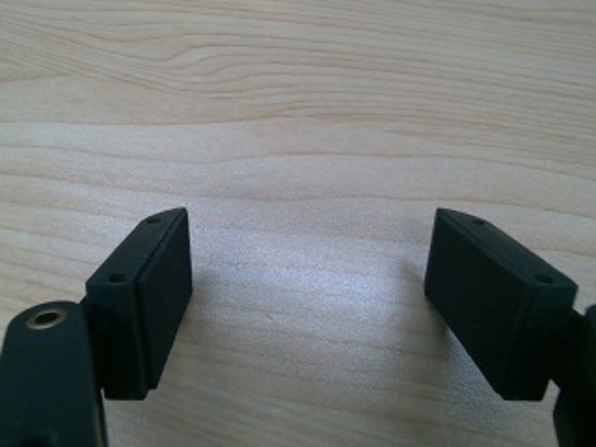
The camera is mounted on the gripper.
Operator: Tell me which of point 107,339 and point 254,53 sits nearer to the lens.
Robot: Point 107,339.
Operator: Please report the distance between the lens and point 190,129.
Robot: 13.3cm.
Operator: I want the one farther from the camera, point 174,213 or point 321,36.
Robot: Point 321,36.
